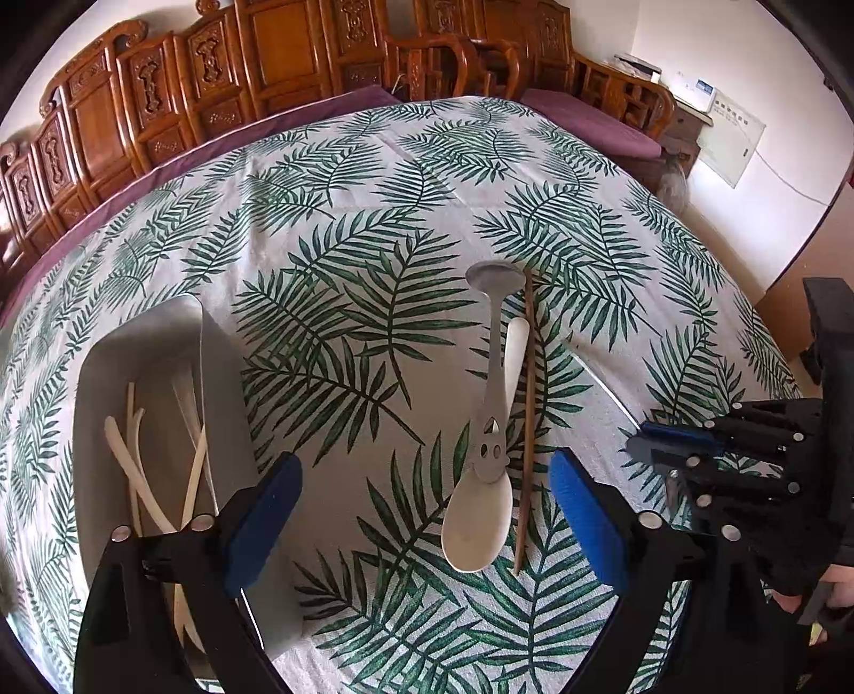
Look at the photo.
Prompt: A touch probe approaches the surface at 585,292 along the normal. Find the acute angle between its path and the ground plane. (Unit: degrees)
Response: 90

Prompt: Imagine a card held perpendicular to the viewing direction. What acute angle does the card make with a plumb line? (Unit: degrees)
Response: 59

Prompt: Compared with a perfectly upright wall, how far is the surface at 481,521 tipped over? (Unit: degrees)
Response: 70

